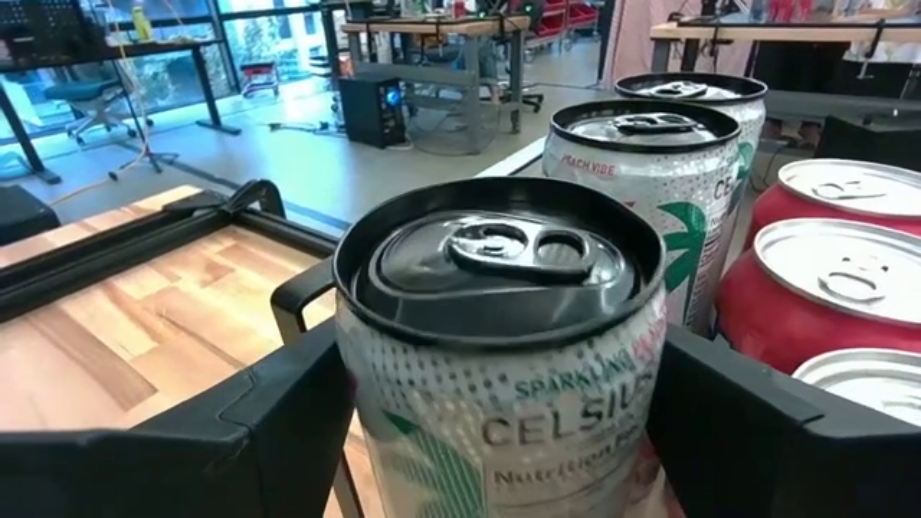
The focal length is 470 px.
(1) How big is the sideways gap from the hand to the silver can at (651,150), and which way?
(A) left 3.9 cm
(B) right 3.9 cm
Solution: B
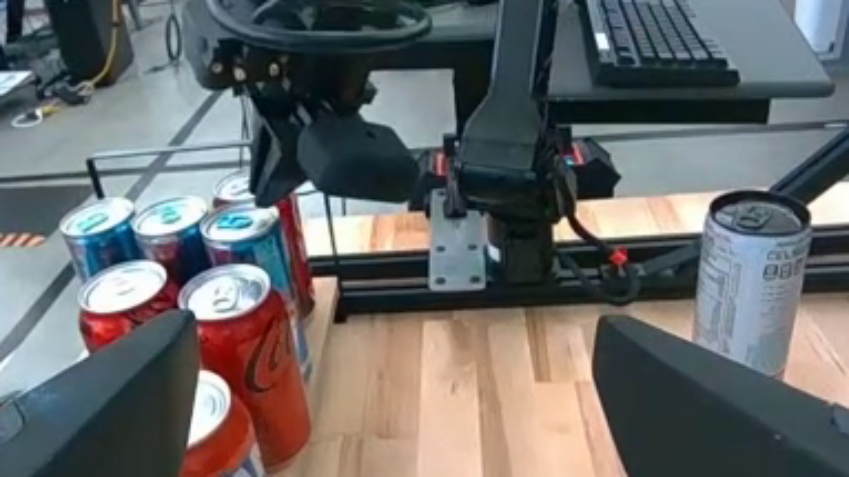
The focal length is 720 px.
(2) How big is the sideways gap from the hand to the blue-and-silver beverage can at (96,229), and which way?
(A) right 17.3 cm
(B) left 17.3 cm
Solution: B
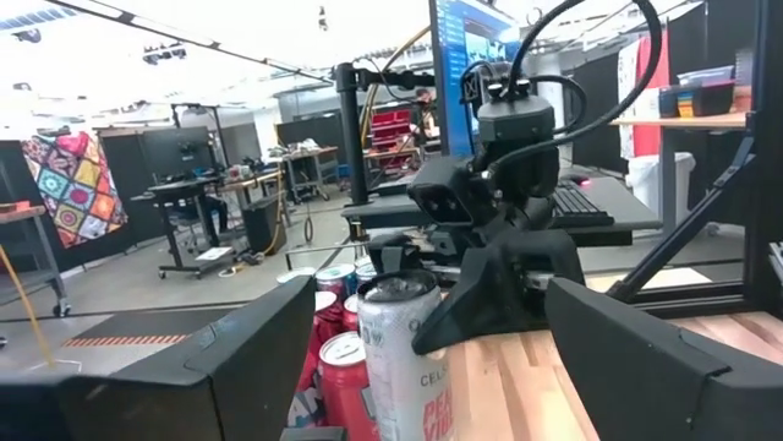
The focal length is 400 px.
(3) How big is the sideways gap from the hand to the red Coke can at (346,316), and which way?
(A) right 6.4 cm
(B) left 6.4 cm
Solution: B
